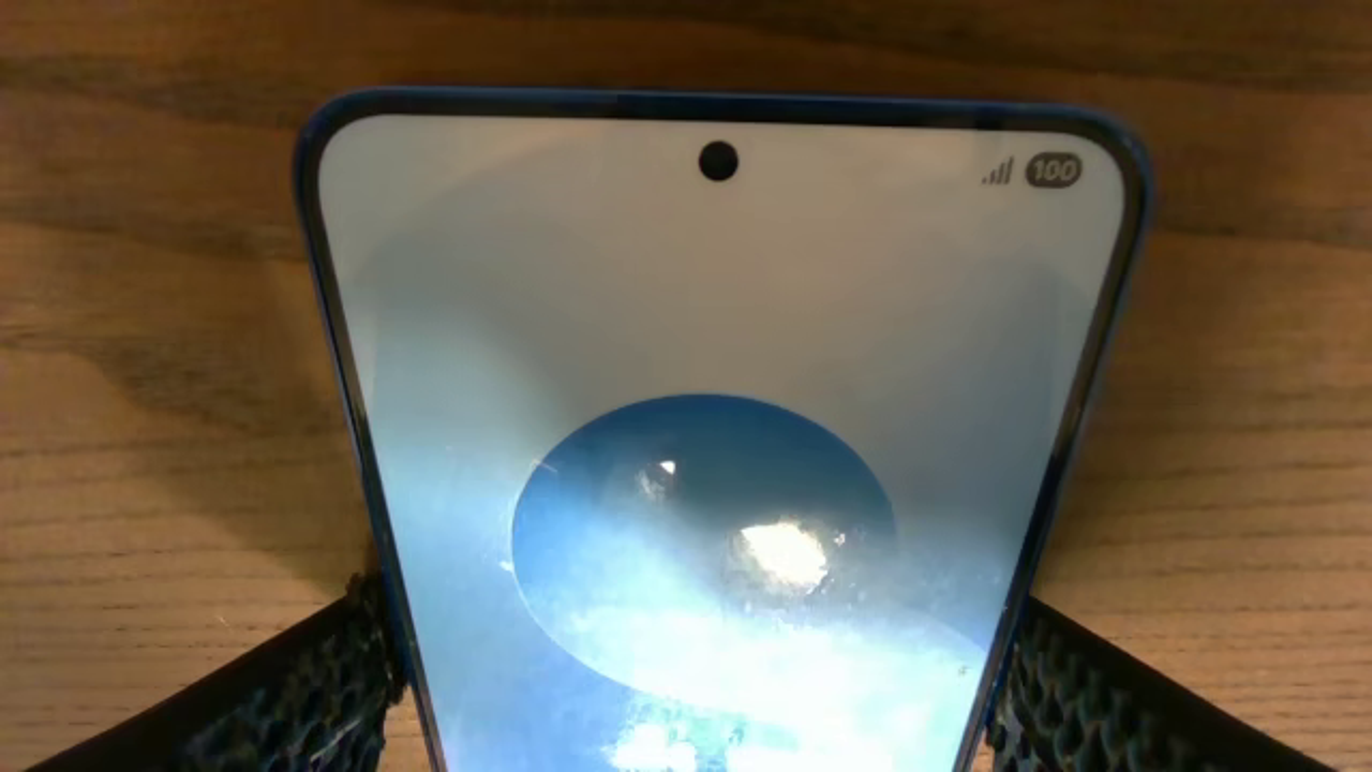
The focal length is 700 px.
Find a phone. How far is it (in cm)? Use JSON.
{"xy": [721, 318], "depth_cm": 6.8}
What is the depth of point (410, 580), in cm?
8.3
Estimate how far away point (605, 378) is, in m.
0.071
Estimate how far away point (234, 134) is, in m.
0.065
